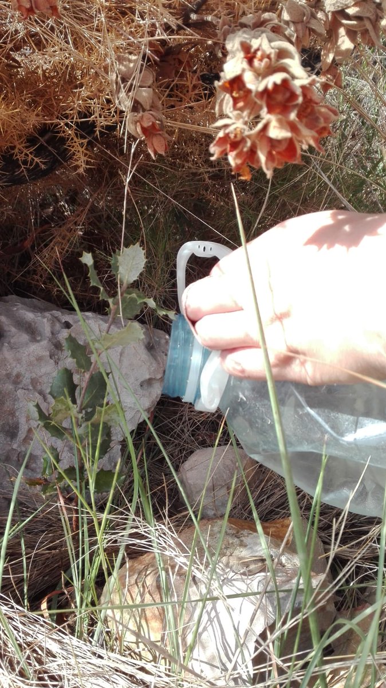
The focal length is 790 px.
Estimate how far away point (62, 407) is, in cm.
40.7
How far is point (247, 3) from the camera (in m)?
0.468
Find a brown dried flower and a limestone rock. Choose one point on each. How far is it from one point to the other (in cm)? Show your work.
Brown dried flower: pixel (268, 100), depth ≈ 29.8 cm
Limestone rock: pixel (216, 478), depth ≈ 52.9 cm
Offset across the image ≈ 18.1 cm
Depth offset = 52.9 - 29.8 = 23.1 cm
Straight-line distance = √(offset across the image² + depth offset²) = √(18.1² + 23.1²) = 29.3 cm
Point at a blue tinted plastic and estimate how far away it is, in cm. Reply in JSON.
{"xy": [178, 358], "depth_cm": 50.6}
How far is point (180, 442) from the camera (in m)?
0.564
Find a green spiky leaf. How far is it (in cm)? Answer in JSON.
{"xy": [138, 303], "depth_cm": 39.6}
